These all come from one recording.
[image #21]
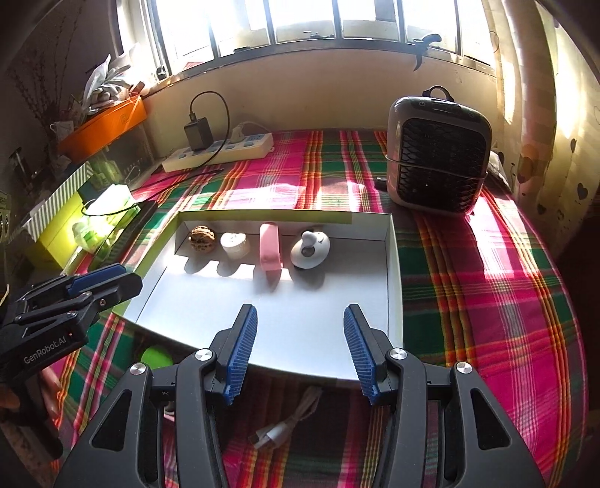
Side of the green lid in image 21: left.
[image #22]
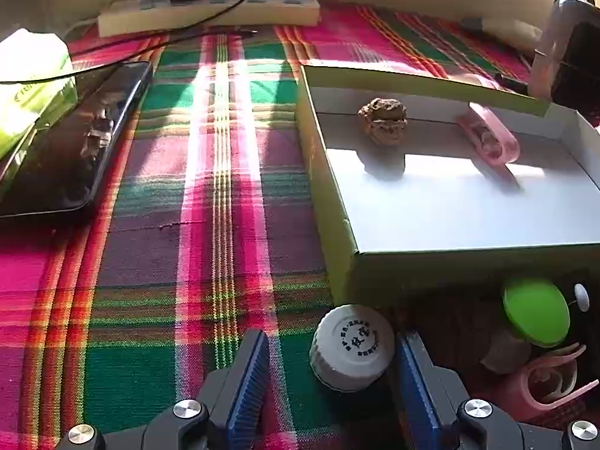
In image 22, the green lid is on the right.
